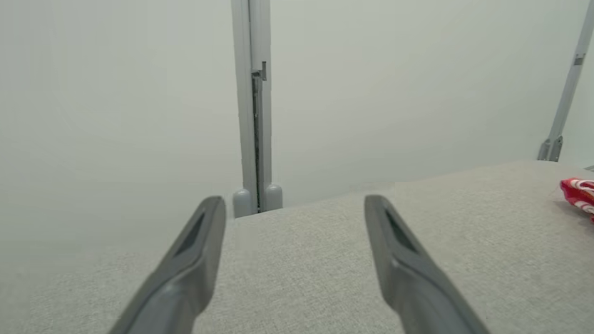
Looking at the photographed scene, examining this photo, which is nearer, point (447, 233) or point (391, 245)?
point (391, 245)

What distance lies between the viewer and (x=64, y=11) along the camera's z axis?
21.48 inches

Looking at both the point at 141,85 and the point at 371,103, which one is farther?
the point at 371,103

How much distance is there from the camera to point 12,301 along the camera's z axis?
0.299m

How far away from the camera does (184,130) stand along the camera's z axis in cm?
68.6

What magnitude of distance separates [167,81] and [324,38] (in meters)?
0.320

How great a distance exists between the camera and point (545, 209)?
0.432 meters

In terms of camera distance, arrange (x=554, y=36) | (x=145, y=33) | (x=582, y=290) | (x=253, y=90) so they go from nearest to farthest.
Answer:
(x=582, y=290)
(x=145, y=33)
(x=253, y=90)
(x=554, y=36)

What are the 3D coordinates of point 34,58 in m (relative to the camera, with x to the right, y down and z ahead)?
(-0.413, -0.172, 0.552)

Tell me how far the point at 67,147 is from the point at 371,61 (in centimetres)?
62.5

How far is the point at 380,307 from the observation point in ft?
0.906

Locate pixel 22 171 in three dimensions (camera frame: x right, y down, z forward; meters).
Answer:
(-0.475, 0.008, 0.602)

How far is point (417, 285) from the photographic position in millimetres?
73

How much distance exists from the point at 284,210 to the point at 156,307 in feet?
1.260

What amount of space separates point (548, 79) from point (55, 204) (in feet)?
4.307

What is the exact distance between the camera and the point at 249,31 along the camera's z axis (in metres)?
0.666

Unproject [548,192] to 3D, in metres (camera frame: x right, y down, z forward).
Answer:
(0.361, 0.036, 0.488)

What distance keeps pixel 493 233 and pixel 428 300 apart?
0.363 metres

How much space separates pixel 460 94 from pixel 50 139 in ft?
3.031

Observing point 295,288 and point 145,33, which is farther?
point 145,33

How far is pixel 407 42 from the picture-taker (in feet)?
2.631

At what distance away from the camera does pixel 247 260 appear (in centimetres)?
34.3

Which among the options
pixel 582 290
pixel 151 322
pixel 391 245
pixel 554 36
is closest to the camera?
pixel 151 322
